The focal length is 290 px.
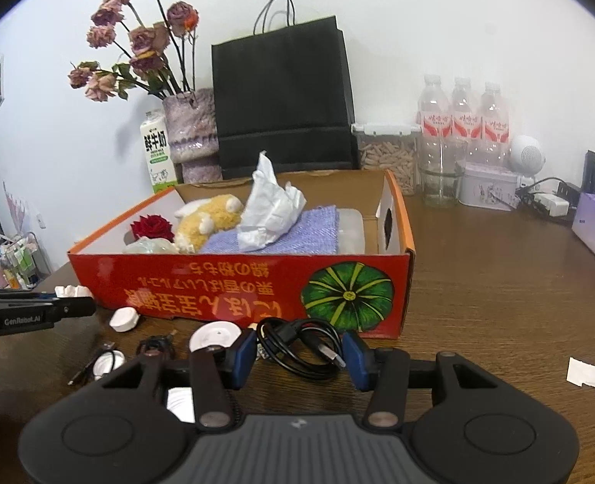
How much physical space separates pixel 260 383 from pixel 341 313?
0.072 m

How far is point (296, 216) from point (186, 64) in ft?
1.757

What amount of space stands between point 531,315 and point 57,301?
388 millimetres

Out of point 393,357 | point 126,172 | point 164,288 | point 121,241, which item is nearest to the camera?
point 393,357

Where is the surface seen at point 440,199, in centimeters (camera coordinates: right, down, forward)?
(23.0, -7.2, 41.9)

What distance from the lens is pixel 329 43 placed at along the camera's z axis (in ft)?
1.272

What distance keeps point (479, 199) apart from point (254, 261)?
1.348 ft

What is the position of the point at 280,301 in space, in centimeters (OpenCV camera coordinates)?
(-1.2, 4.1, 19.2)

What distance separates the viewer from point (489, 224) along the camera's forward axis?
13.72 inches

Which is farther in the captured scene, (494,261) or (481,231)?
(481,231)

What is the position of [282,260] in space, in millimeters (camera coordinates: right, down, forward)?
(-9, 11, 175)

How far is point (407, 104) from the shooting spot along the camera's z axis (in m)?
0.497

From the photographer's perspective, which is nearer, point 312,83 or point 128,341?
point 128,341

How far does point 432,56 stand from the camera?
1.420 feet

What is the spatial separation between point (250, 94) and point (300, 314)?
438mm

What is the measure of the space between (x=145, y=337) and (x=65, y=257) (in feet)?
4.759

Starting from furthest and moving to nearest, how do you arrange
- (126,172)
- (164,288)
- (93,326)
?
(126,172) → (93,326) → (164,288)

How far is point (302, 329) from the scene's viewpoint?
16.3 cm

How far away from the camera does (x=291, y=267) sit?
0.578 feet

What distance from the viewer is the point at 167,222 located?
0.349m

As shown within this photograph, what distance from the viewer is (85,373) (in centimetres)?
17.1

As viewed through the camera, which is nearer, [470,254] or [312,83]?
[470,254]

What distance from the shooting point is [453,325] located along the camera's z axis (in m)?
0.194
